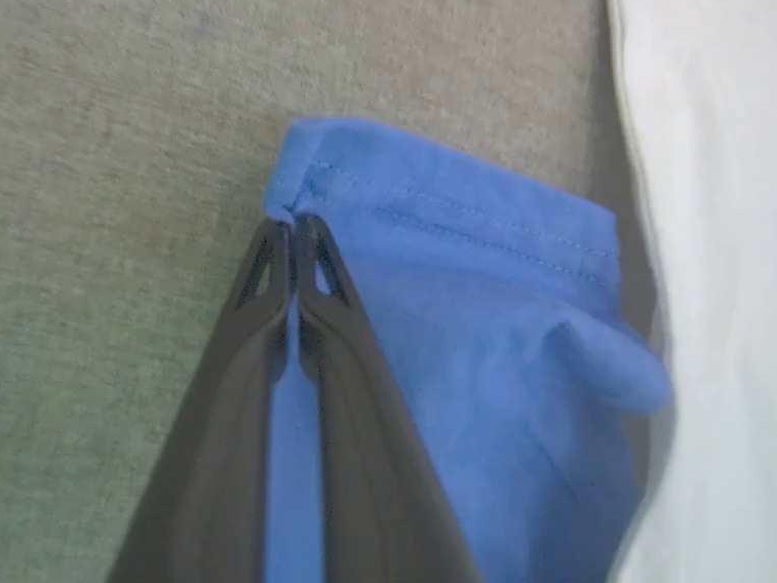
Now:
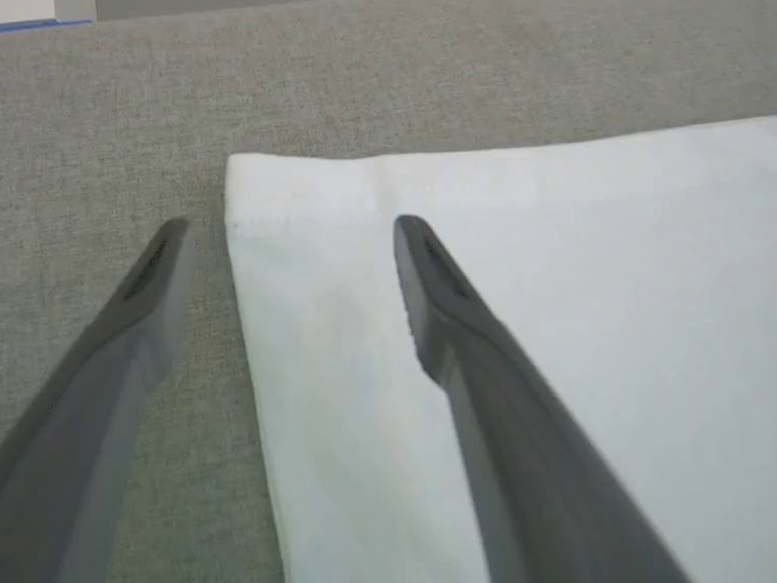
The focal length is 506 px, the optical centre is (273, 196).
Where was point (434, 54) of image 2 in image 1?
out of view
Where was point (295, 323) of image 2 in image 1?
out of view
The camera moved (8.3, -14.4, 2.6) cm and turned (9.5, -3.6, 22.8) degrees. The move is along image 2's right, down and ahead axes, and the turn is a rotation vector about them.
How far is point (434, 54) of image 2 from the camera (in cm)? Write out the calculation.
In image 1: out of view, so can't triangulate
Estimated depth ≈ 18.4 cm
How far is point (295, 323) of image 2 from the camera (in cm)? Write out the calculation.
In image 1: out of view, so can't triangulate
Estimated depth ≈ 14.6 cm
